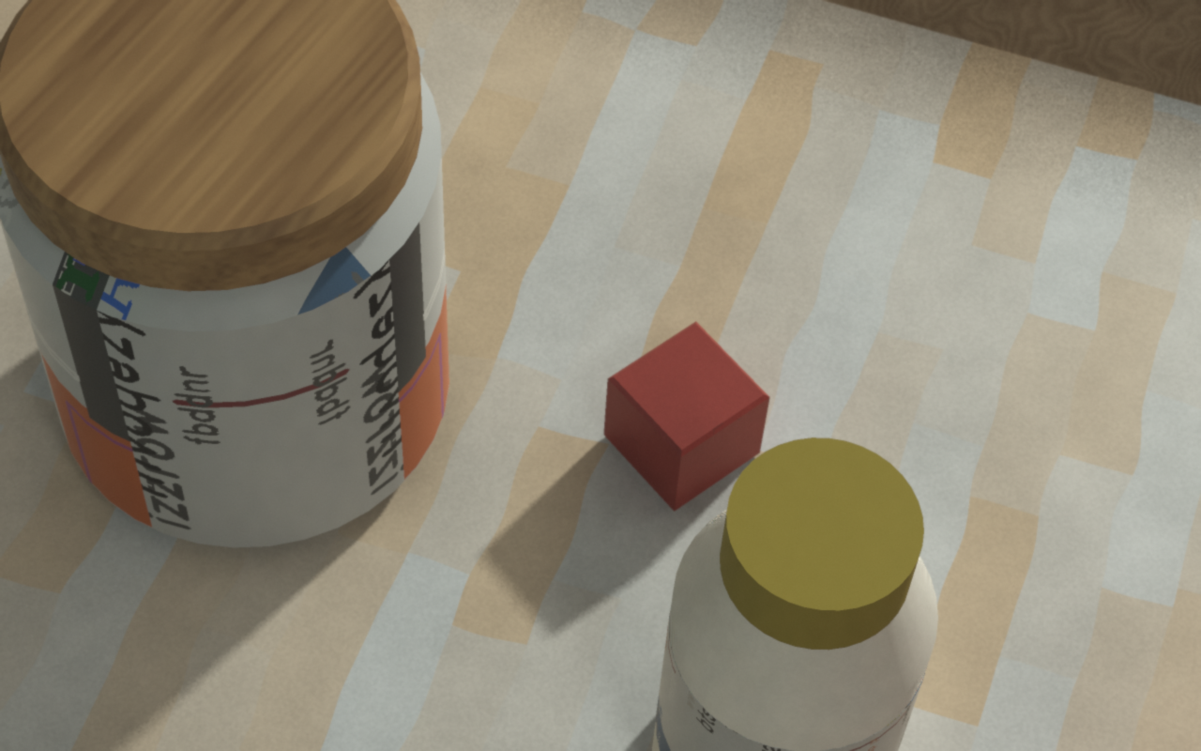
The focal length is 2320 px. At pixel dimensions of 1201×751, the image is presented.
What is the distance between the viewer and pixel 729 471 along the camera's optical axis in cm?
45.6

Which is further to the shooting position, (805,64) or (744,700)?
(805,64)

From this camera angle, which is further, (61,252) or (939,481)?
(939,481)

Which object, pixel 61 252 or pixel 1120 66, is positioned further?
pixel 1120 66

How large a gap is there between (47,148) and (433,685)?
125mm

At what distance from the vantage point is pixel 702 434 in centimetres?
43.6

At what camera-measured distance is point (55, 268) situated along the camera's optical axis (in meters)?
0.380

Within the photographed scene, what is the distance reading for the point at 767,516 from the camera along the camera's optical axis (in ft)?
1.149

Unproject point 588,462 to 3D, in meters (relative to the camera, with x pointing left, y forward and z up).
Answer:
(0.002, 0.458, -0.017)

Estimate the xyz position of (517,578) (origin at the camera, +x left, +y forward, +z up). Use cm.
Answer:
(1.6, 44.3, -3.9)

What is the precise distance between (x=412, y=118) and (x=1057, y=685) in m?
0.163

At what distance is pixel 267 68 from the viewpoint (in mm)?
382

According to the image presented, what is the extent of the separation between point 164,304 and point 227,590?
82 millimetres

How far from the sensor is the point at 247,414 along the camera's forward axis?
1.309 ft

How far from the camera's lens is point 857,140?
50.5 cm

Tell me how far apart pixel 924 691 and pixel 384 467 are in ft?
0.360

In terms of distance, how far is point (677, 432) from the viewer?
0.436 metres
